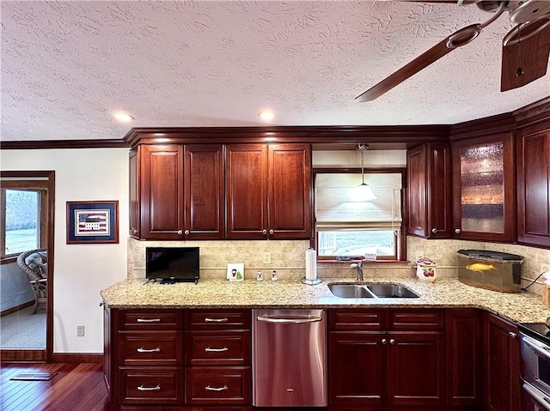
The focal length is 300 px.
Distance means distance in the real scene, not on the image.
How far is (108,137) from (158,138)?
2.44 feet

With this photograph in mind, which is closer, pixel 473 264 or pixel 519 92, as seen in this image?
pixel 519 92

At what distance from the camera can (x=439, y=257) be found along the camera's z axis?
10.1 feet

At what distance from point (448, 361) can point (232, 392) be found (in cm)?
170

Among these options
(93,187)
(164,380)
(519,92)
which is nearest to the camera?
(519,92)

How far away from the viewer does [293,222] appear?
2.78 metres

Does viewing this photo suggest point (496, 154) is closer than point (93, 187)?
Yes

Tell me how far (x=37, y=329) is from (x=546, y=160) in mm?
5711

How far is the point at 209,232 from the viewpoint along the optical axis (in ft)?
9.16

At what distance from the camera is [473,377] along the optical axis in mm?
2273

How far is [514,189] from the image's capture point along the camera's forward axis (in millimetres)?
2381

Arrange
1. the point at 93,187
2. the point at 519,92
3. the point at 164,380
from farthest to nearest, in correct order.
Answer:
the point at 93,187
the point at 164,380
the point at 519,92

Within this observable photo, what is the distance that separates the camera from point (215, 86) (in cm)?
183

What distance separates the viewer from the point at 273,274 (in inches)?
119

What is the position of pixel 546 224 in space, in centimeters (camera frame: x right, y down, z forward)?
(196, 14, 213)

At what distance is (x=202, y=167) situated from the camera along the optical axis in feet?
9.20

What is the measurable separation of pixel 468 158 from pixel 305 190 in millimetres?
1494

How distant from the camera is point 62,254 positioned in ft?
10.7

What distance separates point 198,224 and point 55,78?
1521 mm

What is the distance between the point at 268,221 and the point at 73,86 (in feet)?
5.78

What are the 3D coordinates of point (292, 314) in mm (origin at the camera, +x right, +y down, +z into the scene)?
(138, 857, 2322)

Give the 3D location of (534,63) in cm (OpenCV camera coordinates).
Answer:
(90, -49, 102)

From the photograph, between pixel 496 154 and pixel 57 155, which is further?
pixel 57 155
